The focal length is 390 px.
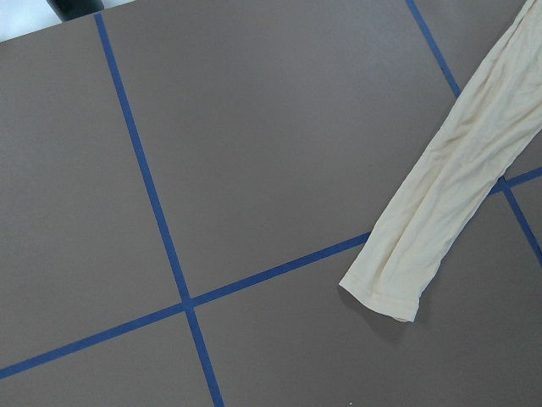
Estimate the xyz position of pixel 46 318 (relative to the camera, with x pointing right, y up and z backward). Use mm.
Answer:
(-249, -124, -434)

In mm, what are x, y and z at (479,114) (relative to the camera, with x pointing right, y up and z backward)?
(258, 114, -488)

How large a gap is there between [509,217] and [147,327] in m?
0.437

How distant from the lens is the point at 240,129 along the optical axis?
19.15 inches

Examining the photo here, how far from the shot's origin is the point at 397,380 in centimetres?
42.7

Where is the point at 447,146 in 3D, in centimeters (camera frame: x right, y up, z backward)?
(21.4, 7.2, -47.9)

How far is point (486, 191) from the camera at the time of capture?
1.534ft

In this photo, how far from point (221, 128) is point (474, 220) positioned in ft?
1.060

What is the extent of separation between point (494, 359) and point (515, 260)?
0.114 metres

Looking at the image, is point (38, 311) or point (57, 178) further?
point (57, 178)

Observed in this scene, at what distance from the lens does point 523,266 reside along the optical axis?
0.455 meters

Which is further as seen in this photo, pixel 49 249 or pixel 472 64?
pixel 472 64

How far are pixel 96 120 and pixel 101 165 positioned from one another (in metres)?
0.059

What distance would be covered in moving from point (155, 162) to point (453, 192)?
1.166ft

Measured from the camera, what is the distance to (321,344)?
1.421 feet

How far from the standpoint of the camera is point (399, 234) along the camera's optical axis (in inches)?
17.87

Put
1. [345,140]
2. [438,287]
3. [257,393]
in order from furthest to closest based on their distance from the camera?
[345,140], [438,287], [257,393]

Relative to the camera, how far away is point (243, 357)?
0.429 metres

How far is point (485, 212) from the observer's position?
0.469 m

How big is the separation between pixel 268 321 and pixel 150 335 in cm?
13.0

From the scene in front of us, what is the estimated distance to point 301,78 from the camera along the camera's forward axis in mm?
503

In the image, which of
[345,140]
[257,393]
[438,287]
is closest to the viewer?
[257,393]
